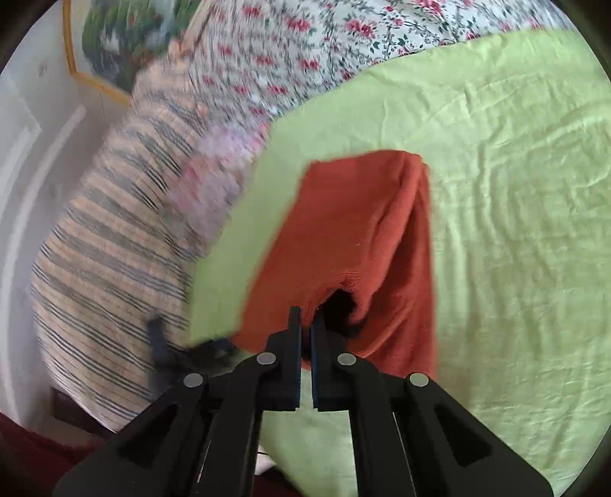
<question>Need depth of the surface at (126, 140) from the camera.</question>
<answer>About 0.508 m.</answer>
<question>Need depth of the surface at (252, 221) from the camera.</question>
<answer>About 0.552 m.</answer>
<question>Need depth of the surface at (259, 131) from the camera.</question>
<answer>About 0.656 m.</answer>
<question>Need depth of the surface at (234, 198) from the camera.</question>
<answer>About 0.694 m.</answer>
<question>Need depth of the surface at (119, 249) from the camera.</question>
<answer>About 0.520 m.</answer>
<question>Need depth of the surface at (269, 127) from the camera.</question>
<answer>About 0.625 m.</answer>
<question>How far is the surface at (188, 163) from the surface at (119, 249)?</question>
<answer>Roughly 0.339 m in a straight line.</answer>
